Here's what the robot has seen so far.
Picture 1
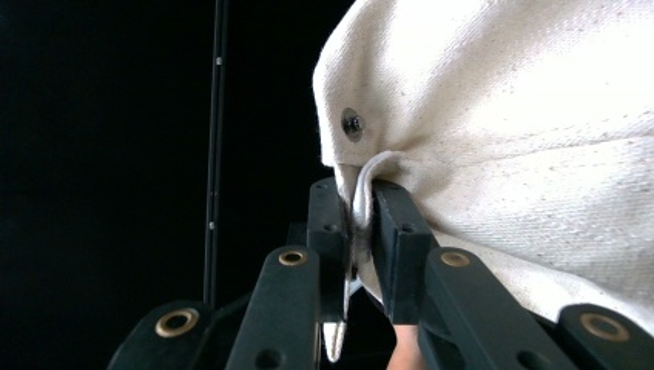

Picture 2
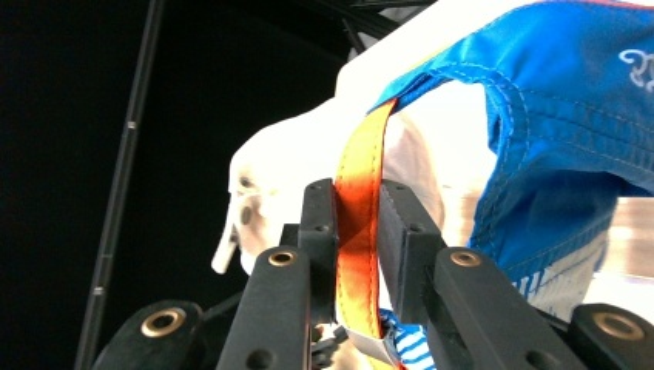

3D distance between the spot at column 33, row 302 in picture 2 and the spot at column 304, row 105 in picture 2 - 47 inches
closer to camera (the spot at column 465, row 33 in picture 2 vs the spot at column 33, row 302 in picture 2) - The spot at column 465, row 33 in picture 2
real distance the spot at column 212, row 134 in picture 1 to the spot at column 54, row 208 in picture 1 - 21 inches
